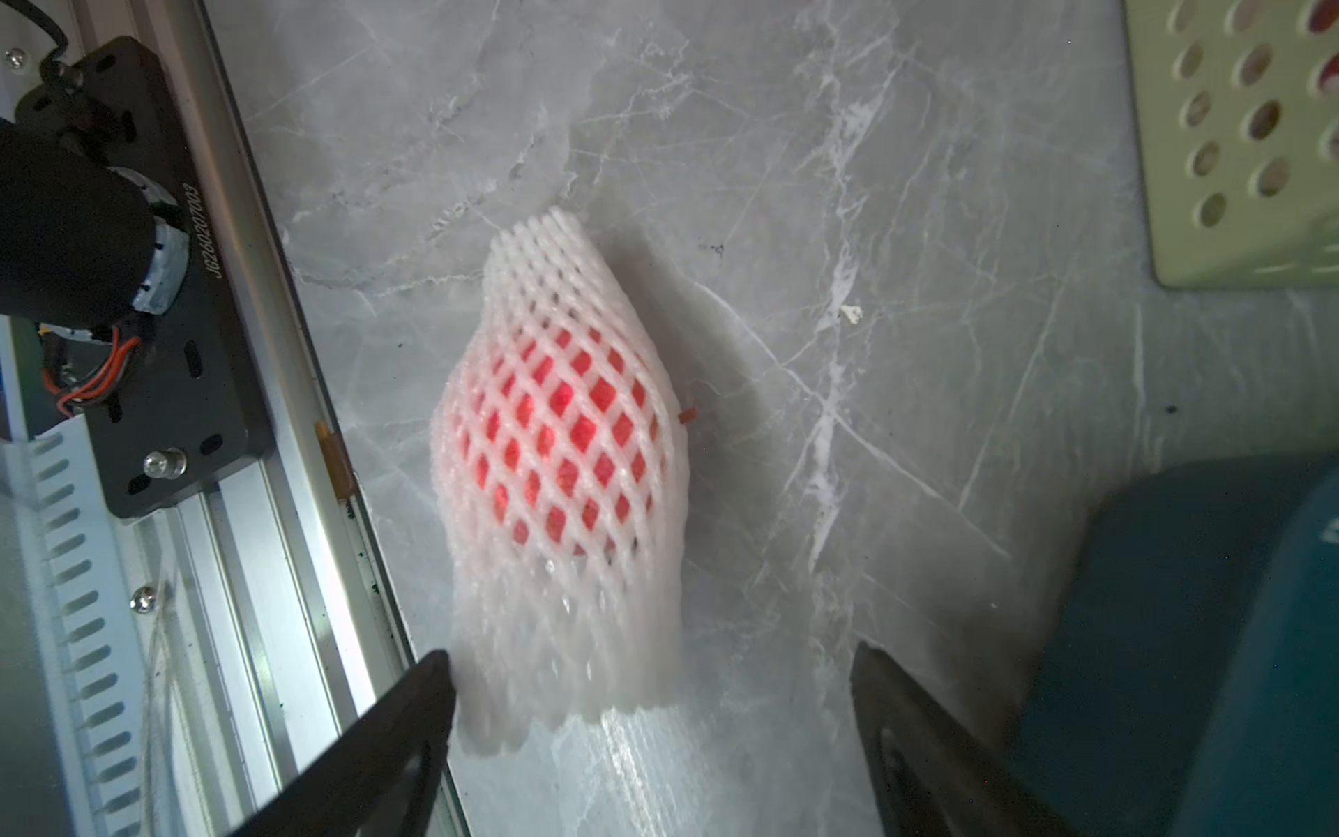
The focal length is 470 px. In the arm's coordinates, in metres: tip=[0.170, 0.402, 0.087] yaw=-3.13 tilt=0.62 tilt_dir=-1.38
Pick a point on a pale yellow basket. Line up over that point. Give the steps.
Pale yellow basket: pixel (1211, 210)
Going straight down, the gripper lands at: (682, 593)
Error right in the picture ~ 0.156 m
Error up in the picture ~ 0.112 m
Picture right, in the arm's axes = (cos(yaw), sin(yaw)) = (cos(-3.13), sin(-3.13)) = (-1.000, -0.012)
Picture up, in the arm's axes = (-sin(yaw), cos(yaw)) = (0.012, -1.000)
Move = error right * picture right + error up * picture up = 0.156 * (-1.000, -0.012) + 0.112 * (0.012, -1.000) = (-0.155, -0.114) m
Goal = tip + move = (0.170, 0.402) + (-0.155, -0.114) = (0.015, 0.288) m
Distance to move = sqrt((-0.155)**2 + (-0.114)**2) = 0.192 m
Lined up to begin with (within 0.02 m)? 0.192 >= 0.02, so no
